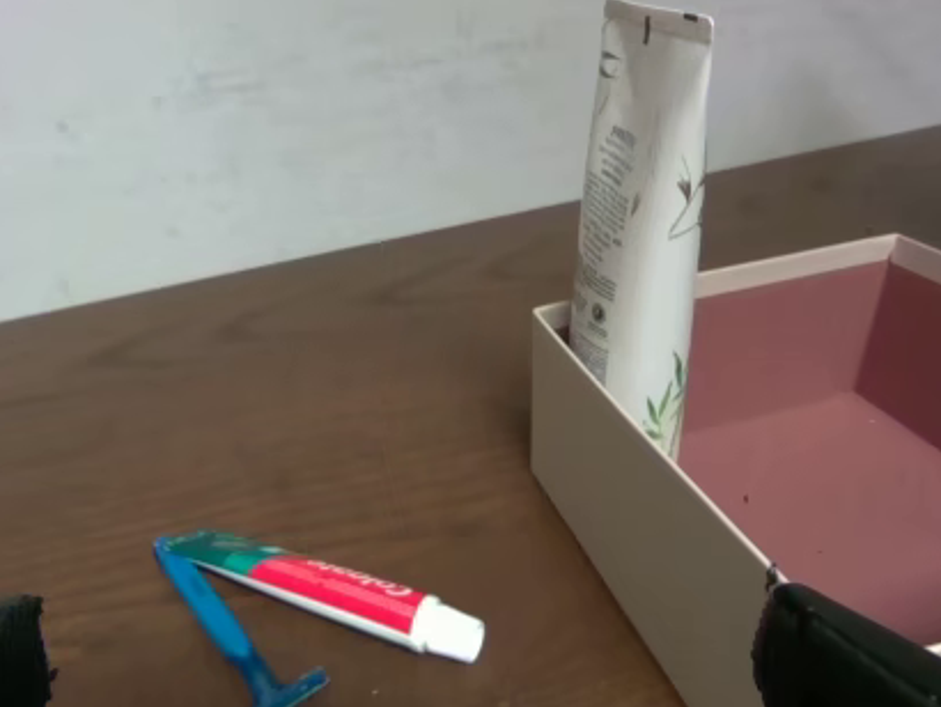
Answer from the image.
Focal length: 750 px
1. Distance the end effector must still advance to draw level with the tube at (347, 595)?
That'd be 15.4 centimetres.
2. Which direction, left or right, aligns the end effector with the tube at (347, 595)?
Left, that's it.
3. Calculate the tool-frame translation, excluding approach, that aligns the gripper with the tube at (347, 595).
It's 1.5 centimetres left and 14.0 centimetres down in the gripper's frame.
